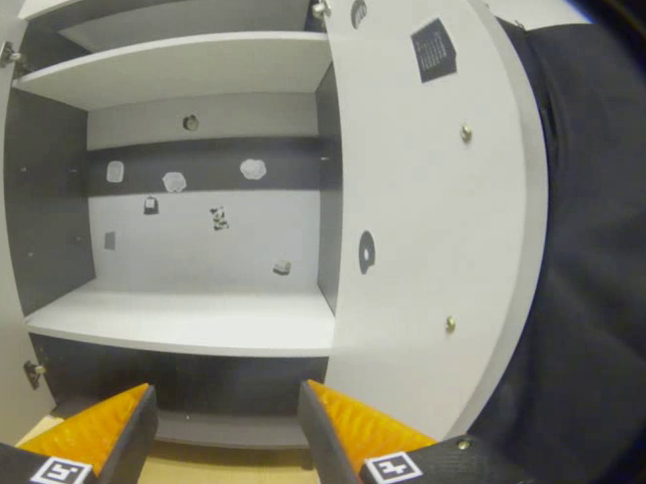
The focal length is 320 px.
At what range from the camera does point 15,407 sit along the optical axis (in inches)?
8.98

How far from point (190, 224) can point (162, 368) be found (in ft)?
1.026

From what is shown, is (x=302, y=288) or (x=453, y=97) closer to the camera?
(x=453, y=97)

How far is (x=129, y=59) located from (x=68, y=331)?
454 millimetres

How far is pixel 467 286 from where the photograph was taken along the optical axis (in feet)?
0.451

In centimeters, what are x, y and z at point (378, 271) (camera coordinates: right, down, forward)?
(4.6, 2.6, 25.4)

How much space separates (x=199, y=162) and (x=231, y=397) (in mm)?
497

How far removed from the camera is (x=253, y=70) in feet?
1.359

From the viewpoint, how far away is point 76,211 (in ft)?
1.482

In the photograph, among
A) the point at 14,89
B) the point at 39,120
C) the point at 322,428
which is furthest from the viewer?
the point at 39,120

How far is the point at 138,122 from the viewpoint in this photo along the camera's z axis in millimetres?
485

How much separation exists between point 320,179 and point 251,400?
474 mm

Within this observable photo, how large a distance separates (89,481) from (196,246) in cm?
55.2

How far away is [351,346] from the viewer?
31.5 cm

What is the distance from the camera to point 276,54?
0.365m

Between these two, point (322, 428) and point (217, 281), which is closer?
point (322, 428)

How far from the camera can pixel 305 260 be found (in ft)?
1.993

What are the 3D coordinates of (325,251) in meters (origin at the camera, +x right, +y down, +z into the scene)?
(0.006, 0.019, 0.540)

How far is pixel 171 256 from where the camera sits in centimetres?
55.2

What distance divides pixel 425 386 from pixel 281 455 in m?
0.535

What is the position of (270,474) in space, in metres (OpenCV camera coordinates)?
(-0.056, 0.506, 0.451)

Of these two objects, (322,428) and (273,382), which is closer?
(322,428)

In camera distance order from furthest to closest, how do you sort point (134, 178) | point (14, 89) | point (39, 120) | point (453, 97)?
point (134, 178) → point (39, 120) → point (14, 89) → point (453, 97)
